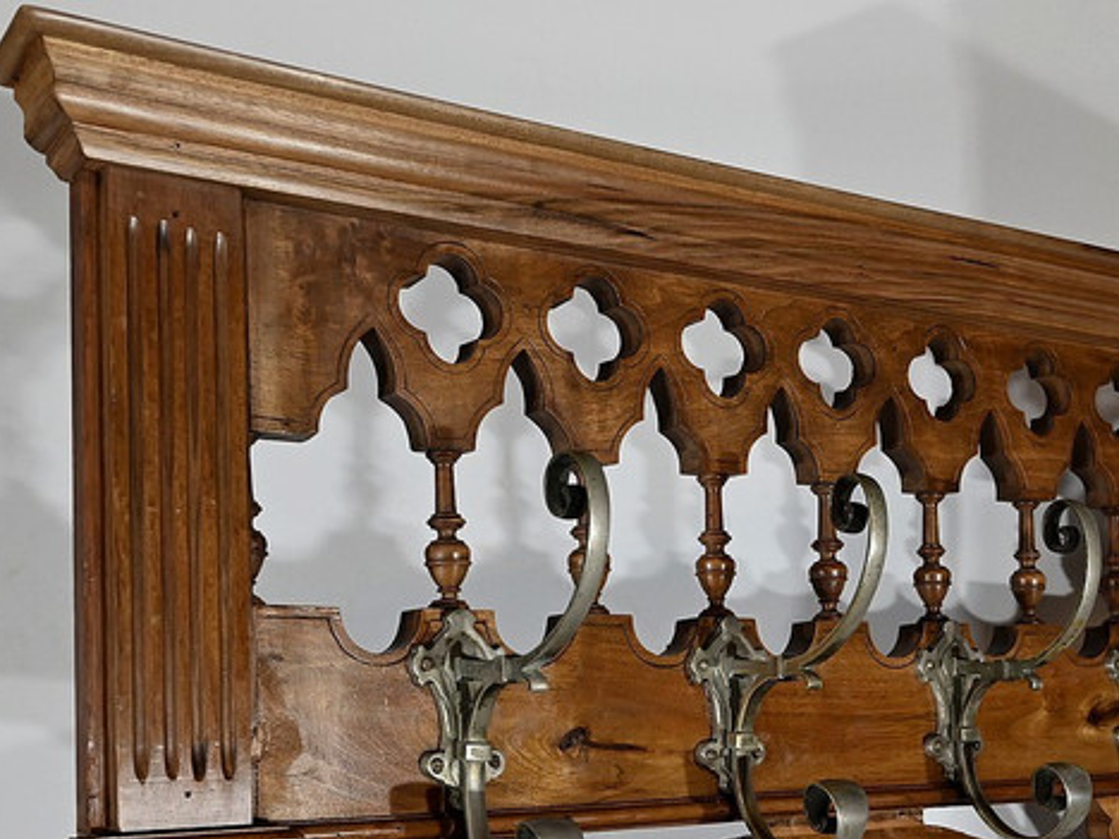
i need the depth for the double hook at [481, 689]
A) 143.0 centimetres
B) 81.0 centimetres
A) 143.0 centimetres
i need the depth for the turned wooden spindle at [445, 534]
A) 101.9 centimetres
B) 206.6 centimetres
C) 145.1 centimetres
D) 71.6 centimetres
C) 145.1 centimetres
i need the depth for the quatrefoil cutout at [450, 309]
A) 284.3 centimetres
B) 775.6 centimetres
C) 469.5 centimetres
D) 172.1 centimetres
D) 172.1 centimetres
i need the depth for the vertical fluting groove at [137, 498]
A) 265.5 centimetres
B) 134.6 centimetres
B) 134.6 centimetres
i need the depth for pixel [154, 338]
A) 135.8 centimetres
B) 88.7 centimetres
A) 135.8 centimetres
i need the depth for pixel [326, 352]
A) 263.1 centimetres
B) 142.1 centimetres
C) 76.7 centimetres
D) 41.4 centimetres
B) 142.1 centimetres
